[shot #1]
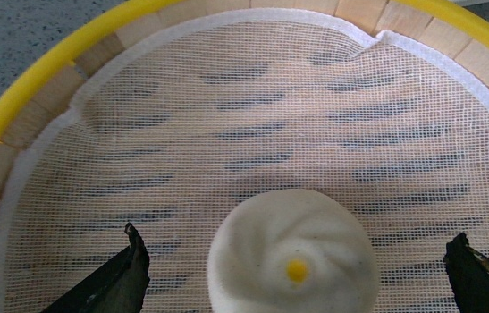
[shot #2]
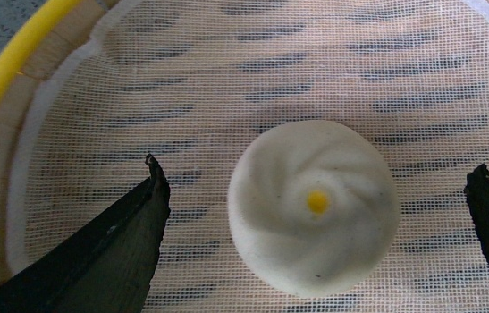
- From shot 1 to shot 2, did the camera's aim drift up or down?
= down
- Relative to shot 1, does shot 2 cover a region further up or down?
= down
